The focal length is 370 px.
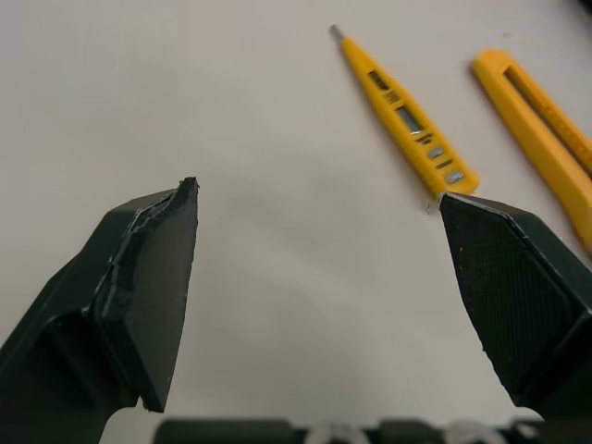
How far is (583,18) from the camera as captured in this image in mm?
258

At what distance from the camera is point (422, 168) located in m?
0.164

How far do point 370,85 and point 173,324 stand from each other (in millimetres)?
158

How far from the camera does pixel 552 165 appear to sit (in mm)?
177

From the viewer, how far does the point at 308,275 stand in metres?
0.124

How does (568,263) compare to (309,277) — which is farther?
(309,277)

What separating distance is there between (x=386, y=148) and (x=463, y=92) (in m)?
0.071

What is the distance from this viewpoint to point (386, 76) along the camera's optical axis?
0.189 metres

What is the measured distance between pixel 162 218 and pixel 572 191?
186mm

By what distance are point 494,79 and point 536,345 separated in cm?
18.9

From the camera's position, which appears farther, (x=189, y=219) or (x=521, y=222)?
(x=189, y=219)

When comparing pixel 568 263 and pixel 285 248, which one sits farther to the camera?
pixel 285 248

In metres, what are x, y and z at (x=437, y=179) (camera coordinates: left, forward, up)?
(-0.062, 0.159, 0.018)

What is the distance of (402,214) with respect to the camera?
0.493ft

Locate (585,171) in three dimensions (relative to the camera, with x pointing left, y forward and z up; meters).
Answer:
(-0.146, 0.180, 0.025)

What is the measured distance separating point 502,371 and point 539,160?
150 mm

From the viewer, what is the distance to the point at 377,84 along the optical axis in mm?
189

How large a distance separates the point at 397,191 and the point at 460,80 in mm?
98

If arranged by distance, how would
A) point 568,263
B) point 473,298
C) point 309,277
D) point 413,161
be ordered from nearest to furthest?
1. point 568,263
2. point 473,298
3. point 309,277
4. point 413,161

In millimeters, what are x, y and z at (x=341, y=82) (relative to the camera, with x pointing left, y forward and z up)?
(-24, 191, 73)

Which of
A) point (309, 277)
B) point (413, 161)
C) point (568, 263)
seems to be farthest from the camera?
point (413, 161)

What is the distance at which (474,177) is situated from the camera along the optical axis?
0.161m

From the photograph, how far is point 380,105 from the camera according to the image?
0.595 feet
